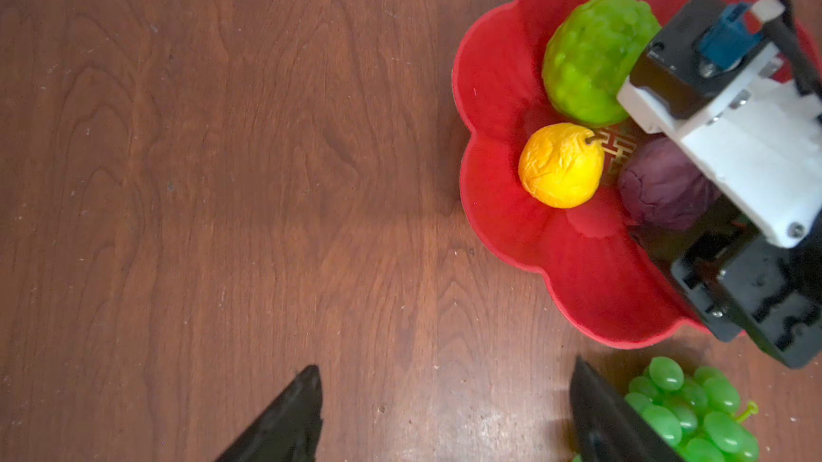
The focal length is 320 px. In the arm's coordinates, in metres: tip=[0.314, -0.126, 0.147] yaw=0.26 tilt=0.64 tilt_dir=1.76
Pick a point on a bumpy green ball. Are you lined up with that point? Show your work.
Bumpy green ball: at (599, 41)
Spot straight below the gripper: (436, 303)
Error right in the image ~ 0.097 m
Error up in the image ~ 0.151 m
Image right, in the arm's axes = (cos(yaw), sin(yaw)) = (cos(0.26), sin(0.26)) = (0.966, 0.257)
Image up, in the arm's axes = (-sin(yaw), cos(yaw)) = (-0.257, 0.966)
Move = error right * image right + error up * image up = 0.097 * (0.966, 0.257) + 0.151 * (-0.257, 0.966) = (0.055, 0.171) m
New position = tip + move = (0.314, -0.126) + (0.055, 0.171) = (0.369, 0.045) m
Length of the move = sqrt(0.055**2 + 0.171**2) = 0.180 m
Lined up (within 0.02 m)? 0.180 >= 0.02, so no
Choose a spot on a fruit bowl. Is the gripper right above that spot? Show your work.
Fruit bowl: at (612, 294)
Spot straight below the gripper: (436, 303)
Error right in the image ~ 0.108 m
Error up in the image ~ 0.010 m
Image right, in the arm's axes = (cos(yaw), sin(yaw)) = (cos(0.26), sin(0.26)) = (0.966, 0.257)
Image up, in the arm's axes = (-sin(yaw), cos(yaw)) = (-0.257, 0.966)
Move = error right * image right + error up * image up = 0.108 * (0.966, 0.257) + 0.010 * (-0.257, 0.966) = (0.102, 0.037) m
New position = tip + move = (0.314, -0.126) + (0.102, 0.037) = (0.416, -0.089) m
Length of the move = sqrt(0.102**2 + 0.037**2) = 0.109 m
Lined up (within 0.02 m)? 0.109 >= 0.02, so no
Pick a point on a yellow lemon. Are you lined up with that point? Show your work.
Yellow lemon: at (562, 164)
Spot straight below the gripper: (436, 303)
Error right in the image ~ 0.076 m
Error up in the image ~ 0.083 m
Image right, in the arm's axes = (cos(yaw), sin(yaw)) = (cos(0.26), sin(0.26)) = (0.966, 0.257)
Image up, in the arm's axes = (-sin(yaw), cos(yaw)) = (-0.257, 0.966)
Move = error right * image right + error up * image up = 0.076 * (0.966, 0.257) + 0.083 * (-0.257, 0.966) = (0.052, 0.100) m
New position = tip + move = (0.314, -0.126) + (0.052, 0.100) = (0.366, -0.026) m
Length of the move = sqrt(0.052**2 + 0.100**2) = 0.113 m
Lined up (within 0.02 m)? 0.113 >= 0.02, so no
